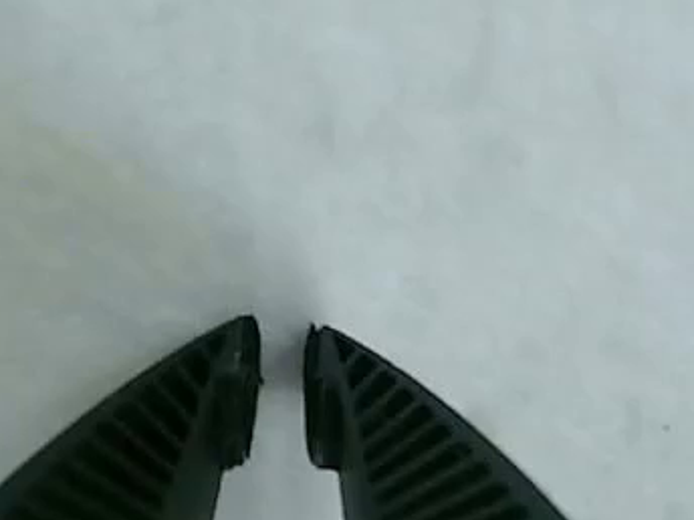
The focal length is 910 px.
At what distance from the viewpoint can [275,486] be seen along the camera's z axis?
15.9 cm

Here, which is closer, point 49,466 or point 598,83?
point 49,466

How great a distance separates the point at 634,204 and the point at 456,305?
0.036 metres

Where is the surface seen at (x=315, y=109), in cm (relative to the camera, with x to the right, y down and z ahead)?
(-0.5, -2.4, 14.5)

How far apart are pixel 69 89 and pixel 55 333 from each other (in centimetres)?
3.9

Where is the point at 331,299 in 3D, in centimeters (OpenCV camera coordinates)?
(-0.3, 0.7, 15.3)

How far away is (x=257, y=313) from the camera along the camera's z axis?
5.96 inches

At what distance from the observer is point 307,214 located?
149 millimetres

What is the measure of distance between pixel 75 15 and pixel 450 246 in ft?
0.232

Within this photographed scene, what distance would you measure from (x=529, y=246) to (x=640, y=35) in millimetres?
39

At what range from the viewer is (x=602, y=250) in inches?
6.33

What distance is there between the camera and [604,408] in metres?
0.168

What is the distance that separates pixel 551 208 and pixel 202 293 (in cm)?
6.1

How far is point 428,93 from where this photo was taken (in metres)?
0.148

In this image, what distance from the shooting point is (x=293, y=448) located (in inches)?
6.22

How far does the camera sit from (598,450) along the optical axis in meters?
0.170

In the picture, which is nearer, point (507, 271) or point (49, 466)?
point (49, 466)

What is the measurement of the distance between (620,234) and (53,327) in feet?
0.320

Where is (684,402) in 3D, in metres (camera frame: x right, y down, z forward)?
(0.063, 0.026, 0.171)

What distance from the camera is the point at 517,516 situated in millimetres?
95
